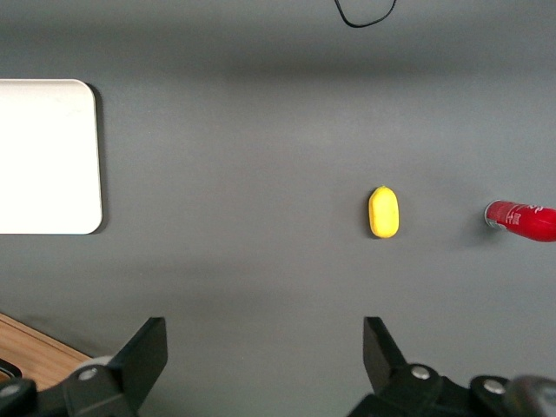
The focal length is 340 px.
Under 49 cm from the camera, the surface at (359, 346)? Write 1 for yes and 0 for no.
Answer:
0
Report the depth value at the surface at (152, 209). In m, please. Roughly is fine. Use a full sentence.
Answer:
Measured from the camera, the surface at (152, 209) is 0.59 m away.
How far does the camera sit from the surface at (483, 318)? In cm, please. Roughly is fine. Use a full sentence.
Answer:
The distance from the camera to the surface at (483, 318) is 61 cm.
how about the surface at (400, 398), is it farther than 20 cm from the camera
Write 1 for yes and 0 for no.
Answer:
0
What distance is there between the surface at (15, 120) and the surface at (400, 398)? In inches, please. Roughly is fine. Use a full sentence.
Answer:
The distance separating the surface at (15, 120) and the surface at (400, 398) is roughly 28 in.
